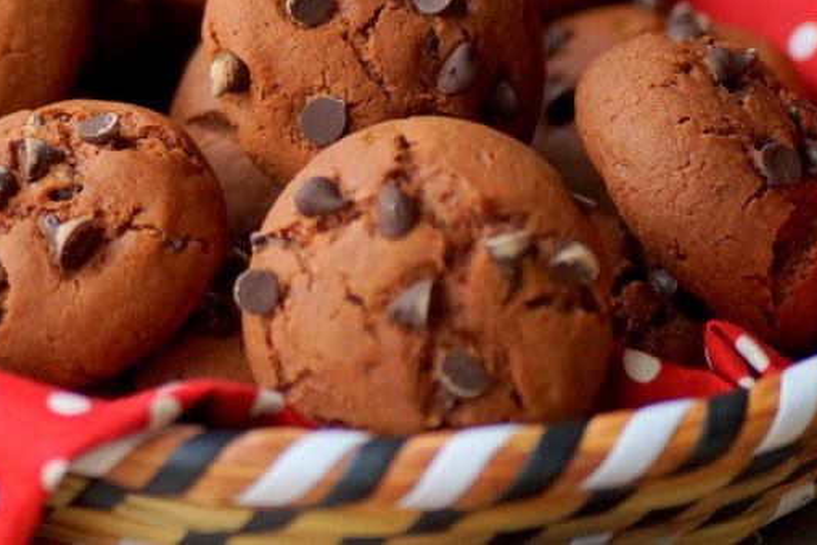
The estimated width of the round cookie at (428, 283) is 6.5 cm.
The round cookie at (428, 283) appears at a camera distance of 36.7 cm.
